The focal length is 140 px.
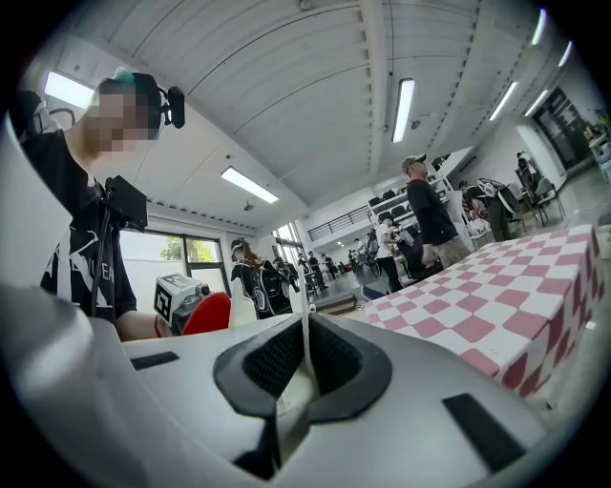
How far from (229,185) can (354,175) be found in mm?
2922

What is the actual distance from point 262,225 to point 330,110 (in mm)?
3595

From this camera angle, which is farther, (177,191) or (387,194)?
(387,194)

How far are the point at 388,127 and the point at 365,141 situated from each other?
50.5 centimetres

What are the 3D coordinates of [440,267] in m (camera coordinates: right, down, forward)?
(1.979, 0.378, 1.663)

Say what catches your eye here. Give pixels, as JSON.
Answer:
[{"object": "checked table", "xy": [495, 306]}]

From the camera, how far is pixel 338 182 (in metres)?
3.495

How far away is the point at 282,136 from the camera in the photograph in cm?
178.8

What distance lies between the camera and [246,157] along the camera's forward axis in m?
1.727

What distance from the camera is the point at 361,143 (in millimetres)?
2351

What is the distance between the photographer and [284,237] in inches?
197.38

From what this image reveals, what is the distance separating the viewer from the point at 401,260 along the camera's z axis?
2237 mm

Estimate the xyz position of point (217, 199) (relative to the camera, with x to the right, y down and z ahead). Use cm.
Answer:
(-175.8, -83.2, 251.6)

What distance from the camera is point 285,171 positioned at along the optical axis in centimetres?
253.0

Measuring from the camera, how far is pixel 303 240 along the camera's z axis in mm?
5186

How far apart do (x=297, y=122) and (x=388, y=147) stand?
7.144 feet

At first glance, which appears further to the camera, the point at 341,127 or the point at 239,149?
the point at 341,127
